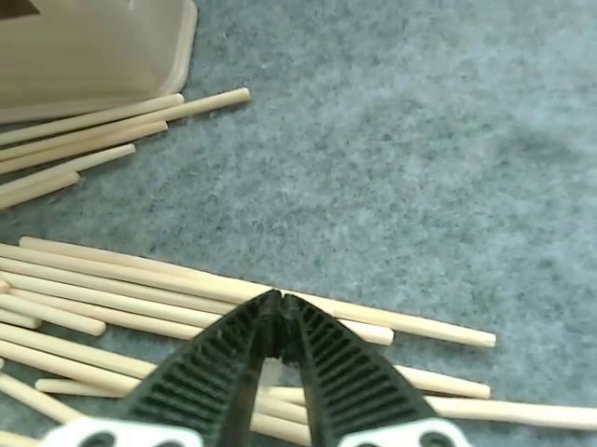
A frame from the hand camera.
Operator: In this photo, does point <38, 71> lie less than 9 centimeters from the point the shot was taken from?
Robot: No.
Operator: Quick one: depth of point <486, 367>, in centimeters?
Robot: About 13.5 centimeters from the camera.
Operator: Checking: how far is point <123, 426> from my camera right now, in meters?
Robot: Estimated at 0.073 meters.
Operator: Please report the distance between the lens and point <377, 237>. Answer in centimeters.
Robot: Approximately 15.7 centimeters.
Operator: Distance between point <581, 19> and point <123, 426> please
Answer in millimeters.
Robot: It's about 215 millimeters.
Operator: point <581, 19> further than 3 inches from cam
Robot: Yes.
